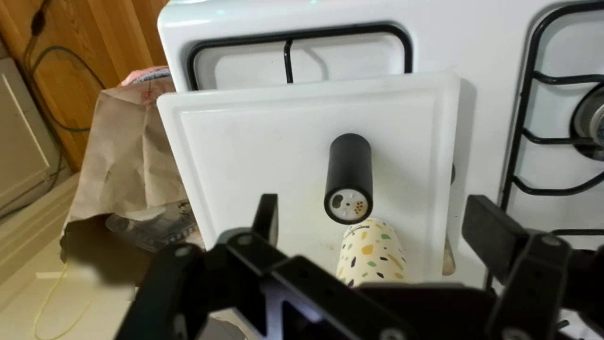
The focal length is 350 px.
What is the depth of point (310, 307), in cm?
8.1
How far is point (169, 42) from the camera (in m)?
0.355
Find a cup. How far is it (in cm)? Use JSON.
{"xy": [370, 255], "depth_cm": 31.8}
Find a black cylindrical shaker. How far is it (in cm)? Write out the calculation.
Location: (349, 165)
Edge pixels: (326, 178), (372, 178)
Apparent size = 372 - 326 = 46 px
Real size ≈ 3.6 cm
Depth = focal length * real size / apparent size = 350 * 3.6 / 46 = 27.4 cm
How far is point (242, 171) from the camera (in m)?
0.372
